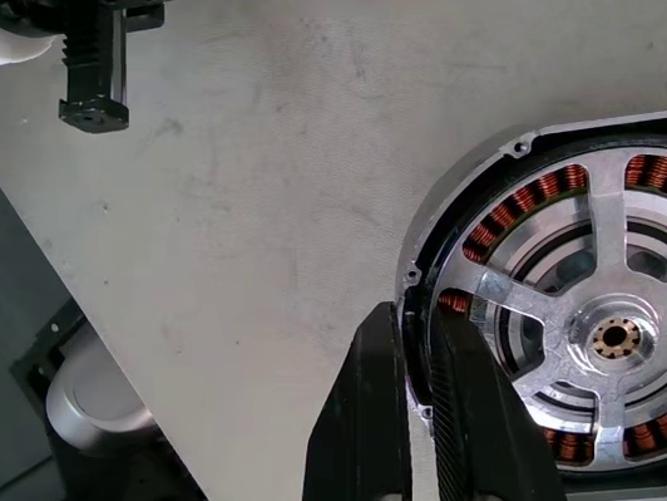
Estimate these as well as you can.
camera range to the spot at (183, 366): 7.9 inches
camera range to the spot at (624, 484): 4.0 inches
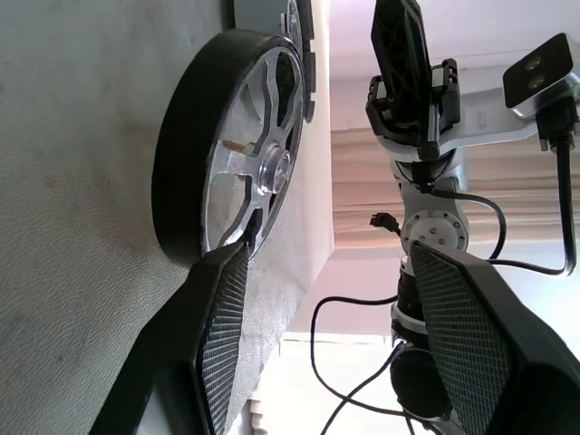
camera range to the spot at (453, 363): 3.1 inches
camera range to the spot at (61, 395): 3.3 inches
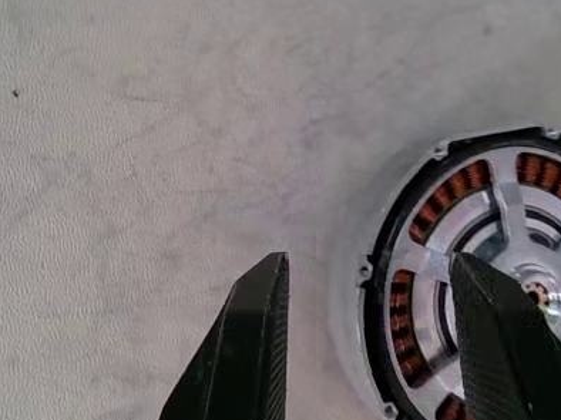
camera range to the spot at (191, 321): 6.0 inches
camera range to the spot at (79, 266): 5.7 inches
